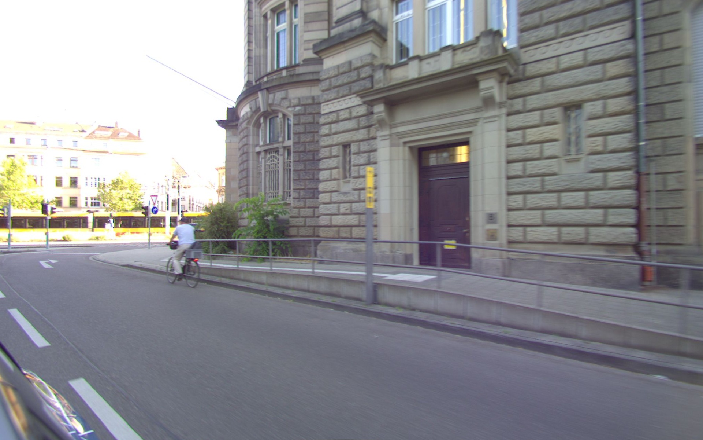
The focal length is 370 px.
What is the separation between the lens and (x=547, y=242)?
762cm

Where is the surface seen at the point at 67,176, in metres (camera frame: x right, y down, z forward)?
(-49.07, -7.16, 64.31)

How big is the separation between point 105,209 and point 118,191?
140 inches

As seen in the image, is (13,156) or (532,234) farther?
(13,156)

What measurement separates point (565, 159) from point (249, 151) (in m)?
11.9

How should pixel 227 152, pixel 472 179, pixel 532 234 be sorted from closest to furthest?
pixel 532 234 < pixel 472 179 < pixel 227 152

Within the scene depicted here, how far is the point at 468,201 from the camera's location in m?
9.34

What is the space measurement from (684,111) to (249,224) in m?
12.1

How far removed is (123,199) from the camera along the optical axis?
2328 inches

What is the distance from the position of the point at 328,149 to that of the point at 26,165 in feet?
223

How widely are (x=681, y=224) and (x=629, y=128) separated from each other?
2142mm

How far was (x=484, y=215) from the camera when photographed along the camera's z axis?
27.1 ft

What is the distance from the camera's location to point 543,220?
7.62 metres

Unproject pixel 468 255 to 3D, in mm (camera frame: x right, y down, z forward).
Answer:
(3121, 895, 9313)

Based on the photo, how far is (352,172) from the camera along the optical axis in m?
11.3

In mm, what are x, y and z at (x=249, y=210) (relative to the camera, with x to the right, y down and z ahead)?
(-3500, -294, 13240)

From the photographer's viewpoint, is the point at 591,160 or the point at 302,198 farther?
the point at 302,198

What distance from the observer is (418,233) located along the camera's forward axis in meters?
10.1

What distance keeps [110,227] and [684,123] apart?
5530 cm

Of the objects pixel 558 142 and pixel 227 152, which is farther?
pixel 227 152

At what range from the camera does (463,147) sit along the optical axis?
949 cm

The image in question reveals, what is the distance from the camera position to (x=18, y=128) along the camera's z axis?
65737 mm

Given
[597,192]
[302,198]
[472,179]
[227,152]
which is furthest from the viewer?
[227,152]
